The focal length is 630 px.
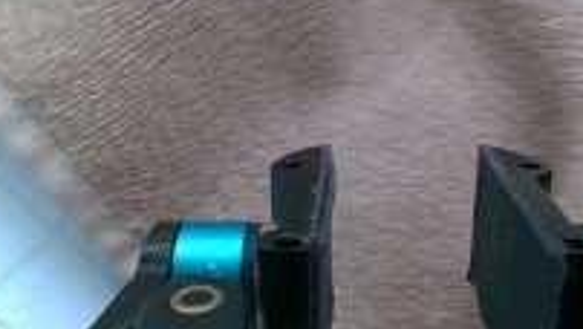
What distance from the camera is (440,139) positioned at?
13.3 centimetres

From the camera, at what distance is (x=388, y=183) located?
0.412ft

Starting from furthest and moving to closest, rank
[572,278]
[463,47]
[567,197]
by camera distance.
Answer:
1. [463,47]
2. [567,197]
3. [572,278]

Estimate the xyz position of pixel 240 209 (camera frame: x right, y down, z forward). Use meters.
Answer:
(-0.009, 0.008, 0.119)

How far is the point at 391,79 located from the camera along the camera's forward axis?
144 mm

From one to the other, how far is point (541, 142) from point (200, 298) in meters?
0.09

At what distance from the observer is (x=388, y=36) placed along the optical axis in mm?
149

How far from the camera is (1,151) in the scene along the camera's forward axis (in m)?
0.14

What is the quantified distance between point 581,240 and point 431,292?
0.04m

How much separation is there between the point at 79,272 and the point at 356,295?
56 millimetres

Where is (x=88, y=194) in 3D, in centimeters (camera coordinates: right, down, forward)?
(-3.4, 0.5, 10.9)

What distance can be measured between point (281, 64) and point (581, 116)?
69mm

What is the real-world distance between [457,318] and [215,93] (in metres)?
0.06

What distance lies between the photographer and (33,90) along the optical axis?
0.381ft

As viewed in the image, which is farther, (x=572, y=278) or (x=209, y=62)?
(x=209, y=62)

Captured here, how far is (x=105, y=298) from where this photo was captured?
12.2 centimetres

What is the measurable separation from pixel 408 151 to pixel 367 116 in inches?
0.49

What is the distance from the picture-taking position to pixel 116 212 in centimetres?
10.9

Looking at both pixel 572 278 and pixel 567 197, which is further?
pixel 567 197

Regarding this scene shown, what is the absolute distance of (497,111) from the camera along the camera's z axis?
0.458ft

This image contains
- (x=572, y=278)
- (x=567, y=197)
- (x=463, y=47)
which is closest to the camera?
(x=572, y=278)

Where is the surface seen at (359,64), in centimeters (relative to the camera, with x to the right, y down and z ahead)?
(1.6, -2.3, 14.3)

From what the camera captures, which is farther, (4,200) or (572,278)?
(4,200)
